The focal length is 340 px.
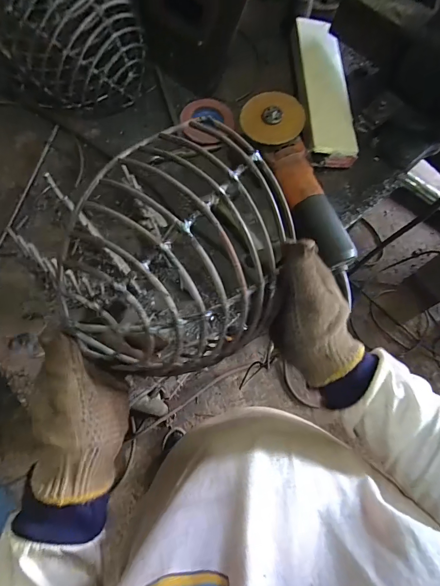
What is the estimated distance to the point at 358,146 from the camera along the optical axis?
1.842 ft

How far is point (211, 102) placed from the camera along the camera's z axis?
0.61 metres

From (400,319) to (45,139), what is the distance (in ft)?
4.75

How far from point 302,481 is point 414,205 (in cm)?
153.5

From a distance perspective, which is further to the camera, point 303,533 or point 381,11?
point 381,11

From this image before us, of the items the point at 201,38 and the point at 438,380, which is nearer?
the point at 201,38

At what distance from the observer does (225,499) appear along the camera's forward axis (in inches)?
10.37

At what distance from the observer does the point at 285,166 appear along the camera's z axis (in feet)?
1.64

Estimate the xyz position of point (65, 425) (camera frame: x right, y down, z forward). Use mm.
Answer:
(-115, 98, 253)

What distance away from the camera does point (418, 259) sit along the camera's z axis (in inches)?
57.93

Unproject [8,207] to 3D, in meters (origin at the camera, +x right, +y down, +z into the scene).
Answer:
(-0.337, -0.137, 0.543)

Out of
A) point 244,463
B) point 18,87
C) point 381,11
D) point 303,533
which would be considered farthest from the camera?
point 18,87

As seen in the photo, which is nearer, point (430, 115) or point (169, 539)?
point (169, 539)

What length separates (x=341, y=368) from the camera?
12.10 inches

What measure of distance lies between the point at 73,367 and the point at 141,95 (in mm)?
544

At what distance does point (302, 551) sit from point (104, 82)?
0.65 metres

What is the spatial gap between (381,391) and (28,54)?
2.195ft

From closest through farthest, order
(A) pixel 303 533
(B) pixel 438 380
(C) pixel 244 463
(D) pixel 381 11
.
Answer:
1. (A) pixel 303 533
2. (C) pixel 244 463
3. (D) pixel 381 11
4. (B) pixel 438 380

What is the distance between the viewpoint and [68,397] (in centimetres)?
25.4

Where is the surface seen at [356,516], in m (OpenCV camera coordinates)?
(0.100, 0.163, 0.248)

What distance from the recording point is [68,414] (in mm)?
254

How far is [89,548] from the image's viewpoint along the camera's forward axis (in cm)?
27.3

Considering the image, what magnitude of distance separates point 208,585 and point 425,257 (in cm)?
155.7
